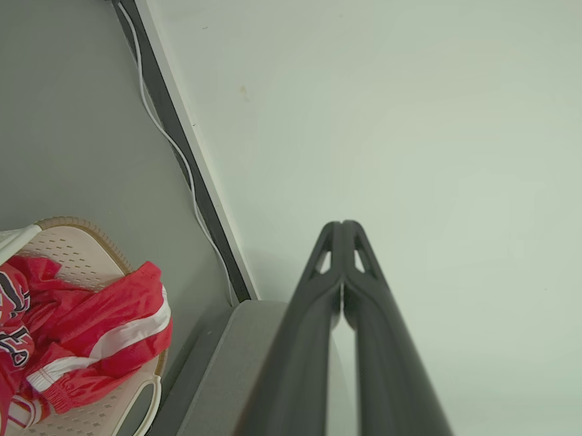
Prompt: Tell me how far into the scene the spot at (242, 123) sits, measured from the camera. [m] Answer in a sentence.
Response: The spot at (242, 123) has a depth from the camera of 0.639 metres.

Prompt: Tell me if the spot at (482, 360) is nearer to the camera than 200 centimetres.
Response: Yep.

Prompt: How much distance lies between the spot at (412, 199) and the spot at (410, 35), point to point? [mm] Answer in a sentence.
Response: The 3D distance between the spot at (412, 199) and the spot at (410, 35) comes to 309 millimetres.

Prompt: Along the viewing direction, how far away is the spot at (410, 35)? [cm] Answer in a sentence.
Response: The camera sees the spot at (410, 35) at a depth of 47.2 centimetres.

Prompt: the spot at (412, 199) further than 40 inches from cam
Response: Nope.

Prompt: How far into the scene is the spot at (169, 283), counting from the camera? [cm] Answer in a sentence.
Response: The spot at (169, 283) has a depth from the camera of 68.5 centimetres.

